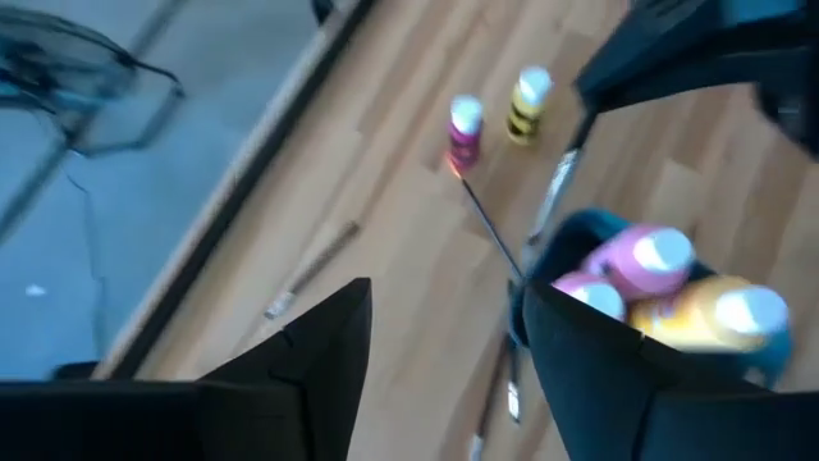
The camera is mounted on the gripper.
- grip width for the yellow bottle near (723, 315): 2.0 inches
